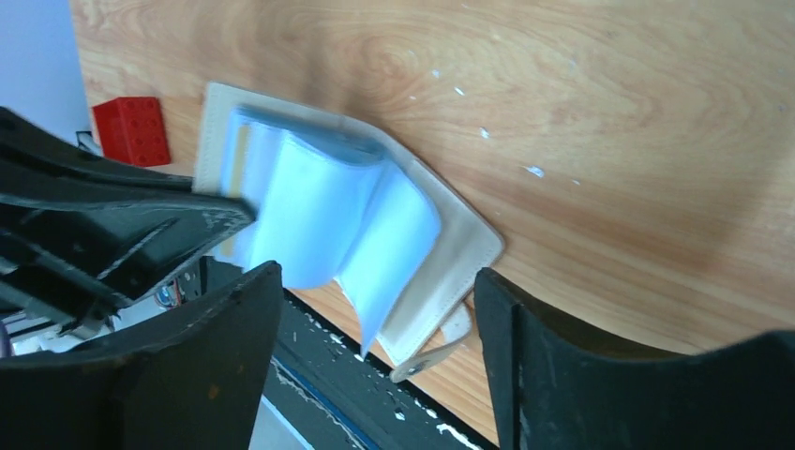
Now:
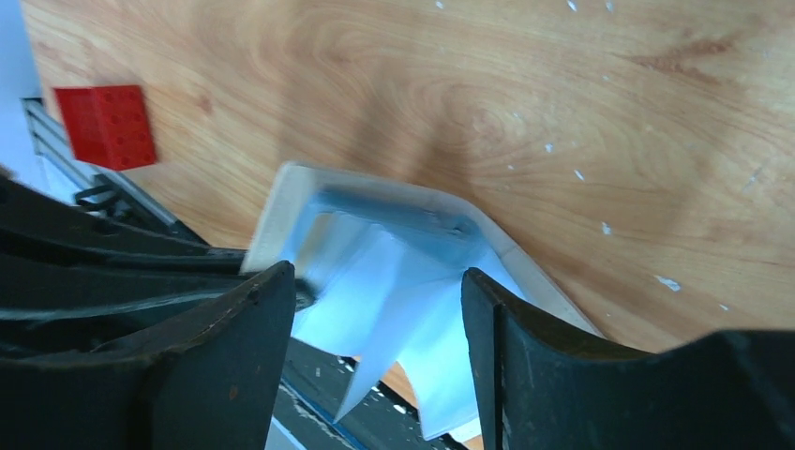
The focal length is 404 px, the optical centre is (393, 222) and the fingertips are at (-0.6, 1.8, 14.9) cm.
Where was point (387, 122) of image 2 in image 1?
[325, 81]
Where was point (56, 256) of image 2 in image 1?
[49, 169]
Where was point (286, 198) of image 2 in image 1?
[215, 115]
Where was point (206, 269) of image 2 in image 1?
[163, 187]
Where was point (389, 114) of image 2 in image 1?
[327, 75]
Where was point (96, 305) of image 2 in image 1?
[71, 201]
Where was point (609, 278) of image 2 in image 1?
[492, 177]
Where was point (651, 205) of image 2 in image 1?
[511, 104]
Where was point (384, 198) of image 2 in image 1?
[300, 120]
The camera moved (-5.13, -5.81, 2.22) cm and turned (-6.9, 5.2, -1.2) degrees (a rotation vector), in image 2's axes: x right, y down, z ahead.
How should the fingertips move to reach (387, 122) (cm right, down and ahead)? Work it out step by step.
Match in image 1: (325, 81)
Lens distortion: small
Without the rotation = (325, 81) rotated by (6.9, -5.2, 1.2) degrees = (286, 18)
Disparity in y = 18 − 122 = -104 px
Pixels from centre = 18 − 222 = -204 px
Depth = (focal length × move down − pixels from centre × move ahead) / disparity = (404 × (-5.81) − (-204) × 2.22) / (-104) = (-2347.24 − (-452.88)) / (-104) = -1894.36 / (-104) = 18.2 cm
Right of the camera = (x − centre x) × depth / focal length = (387 − 393) × 18.2 / 404 = -0.3 cm
Down from the camera = (y − centre y) × depth / focal length = (122 − 222) × 18.2 / 404 = -4.5 cm
From the fingertips = (right, down, depth) − fingertips = (-0.3, -4.5, 18.2) − (-0.6, 1.8, 14.9) = (0.3, -6.3, 3.3) cm
Between the fingers? no
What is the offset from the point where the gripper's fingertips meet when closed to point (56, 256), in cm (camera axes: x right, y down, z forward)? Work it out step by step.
Match in image 1: (49, 169)
Lens distortion: small
Without the rotation = (49, 169) rotated by (6.9, -5.2, 1.2) degrees = (-28, 103)
Disparity in y = 103 − 256 = -153 px
Pixels from centre = 103 − 222 = -119 px
Depth = (focal length × move down − pixels from centre × move ahead) / disparity = (404 × (-5.81) − (-119) × 2.22) / (-153) = (-2347.24 − (-264.18)) / (-153) = -2083.06 / (-153) = 13.6 cm
Right of the camera ≈ -11.5 cm
Down from the camera ≈ 1.2 cm
From the fingertips = (right, down, depth) − fingertips = (-11.5, 1.2, 13.6) − (-0.6, 1.8, 14.9) = (-10.9, -0.6, -1.3) cm
Between the fingers? no
